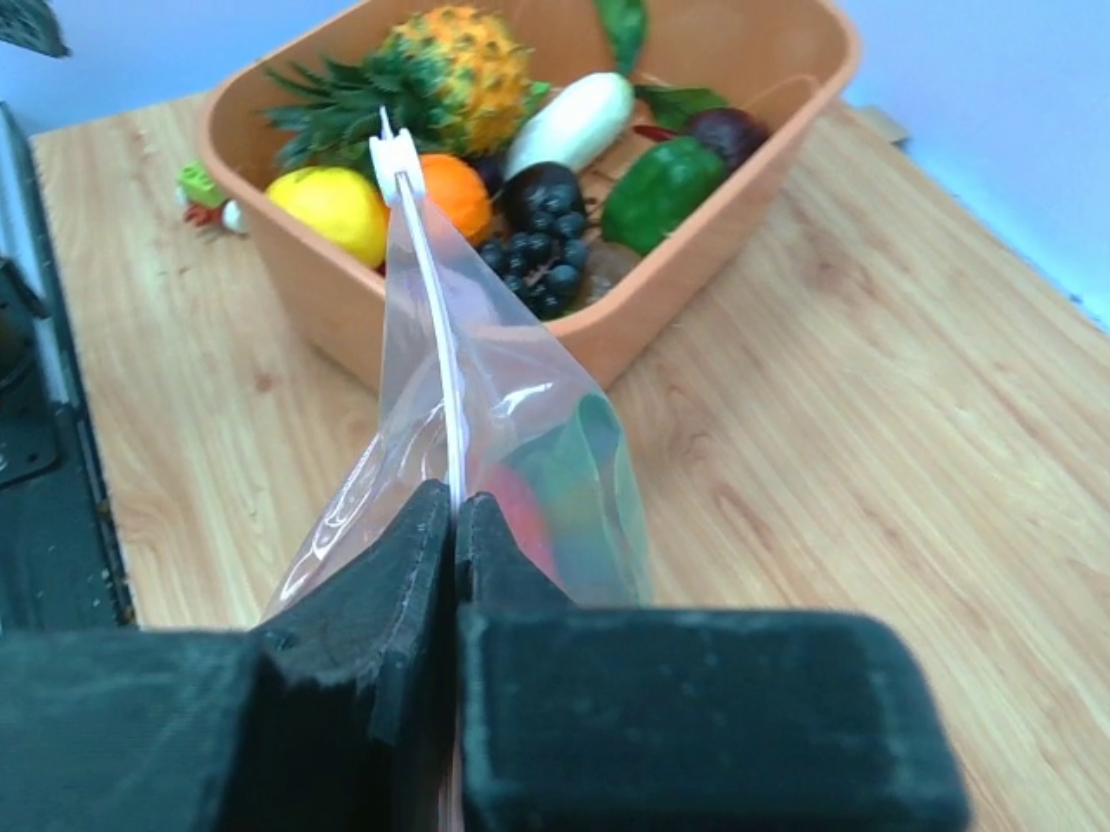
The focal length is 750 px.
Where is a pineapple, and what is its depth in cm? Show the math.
Location: (446, 73)
Edges: (304, 101), (528, 71)
Span in the image = sqrt((528 - 304)**2 + (101 - 71)**2) = 226 px
Physical span ~ 14.7 cm
Distance = focal length * physical span / span in the image = 750 * 14.7 / 226 = 48.8 cm
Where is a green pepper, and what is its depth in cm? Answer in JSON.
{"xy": [675, 174], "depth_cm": 49.2}
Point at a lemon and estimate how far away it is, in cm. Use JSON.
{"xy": [328, 198], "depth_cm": 42.7}
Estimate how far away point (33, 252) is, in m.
0.590
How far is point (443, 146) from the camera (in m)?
0.470
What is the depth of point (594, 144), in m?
0.577
